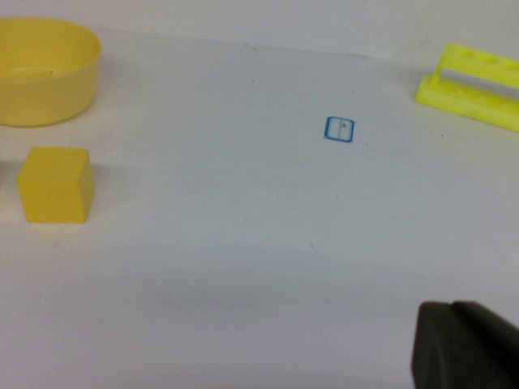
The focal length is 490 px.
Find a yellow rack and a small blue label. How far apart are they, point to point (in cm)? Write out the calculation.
Yellow rack: at (446, 95), depth ≈ 48.2 cm
Small blue label: at (339, 130), depth ≈ 44.8 cm
Gap across the image ≈ 11.7 cm
Depth gap = 48.2 − 44.8 = 3.4 cm
Total distance = √(gap across the image² + depth gap²) = √(11.7² + 3.4²) = 12.2 cm
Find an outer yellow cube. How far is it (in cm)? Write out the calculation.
Position in the image: (54, 178)
Opposite edges: (54, 222), (57, 147)
Apparent size = √((57 − 54)² + (222 − 147)²) = 75 px
Physical size ≈ 4.9 cm
Distance from the camera = focal length × physical size / apparent size = 490 × 4.9 / 75 = 32.0 cm
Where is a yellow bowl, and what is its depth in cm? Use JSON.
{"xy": [49, 56], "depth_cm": 46.3}
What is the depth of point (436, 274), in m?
0.33
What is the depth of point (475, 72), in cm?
46.5
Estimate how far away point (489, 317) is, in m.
0.10
